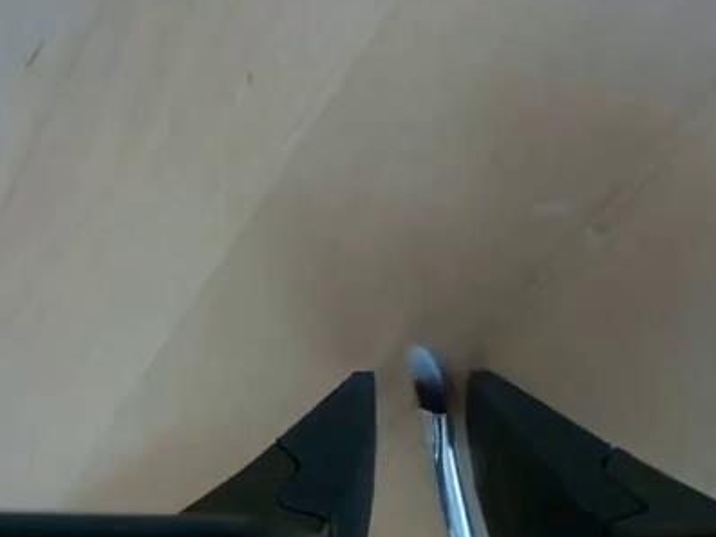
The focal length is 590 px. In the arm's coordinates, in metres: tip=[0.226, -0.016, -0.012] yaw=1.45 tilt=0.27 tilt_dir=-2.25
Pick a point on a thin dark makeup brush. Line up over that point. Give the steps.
Thin dark makeup brush: pixel (440, 469)
Going straight down, the gripper lands at: (404, 394)
Gap right in the picture ≈ 0.007 m
Gap up in the picture ≈ -0.014 m
Picture right, in the arm's axes = (cos(yaw), sin(yaw)) = (cos(1.45), sin(1.45)) = (0.121, 0.993)
Picture up, in the arm's axes = (-sin(yaw), cos(yaw)) = (-0.993, 0.121)
Move = gap right × picture right + gap up × picture up = 0.007 × (0.121, 0.993) + (-0.014) × (-0.993, 0.121) = (0.015, 0.005) m
Target = tip + move = (0.226, -0.016) + (0.015, 0.005) = (0.241, -0.011) m
Distance to move = √(0.015² + 0.005²) = 0.016 m
Lined up to begin with (within 0.02 m)? 0.016 < 0.02, so yes
